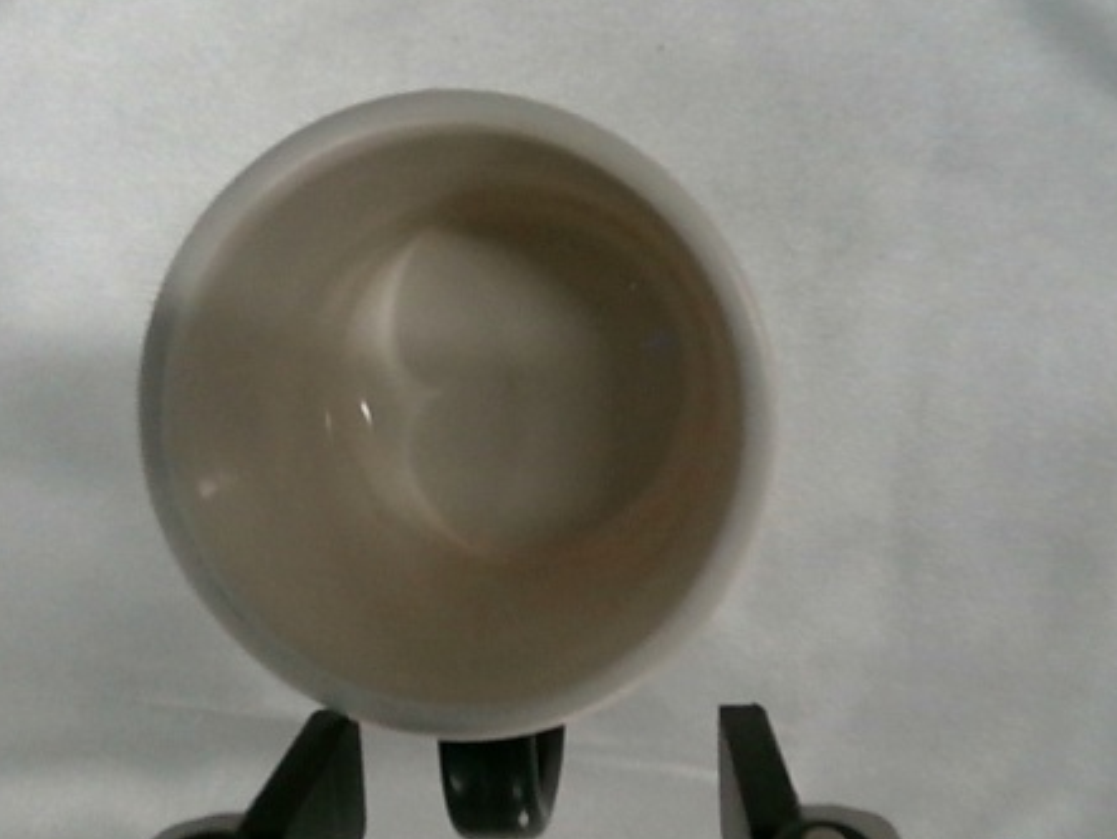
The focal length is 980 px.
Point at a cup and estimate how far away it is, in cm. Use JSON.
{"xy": [456, 380], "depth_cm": 20.4}
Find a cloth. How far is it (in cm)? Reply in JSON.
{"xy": [1022, 82], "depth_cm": 21.4}
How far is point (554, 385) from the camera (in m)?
0.204
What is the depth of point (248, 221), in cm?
16.3
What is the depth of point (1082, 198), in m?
0.215
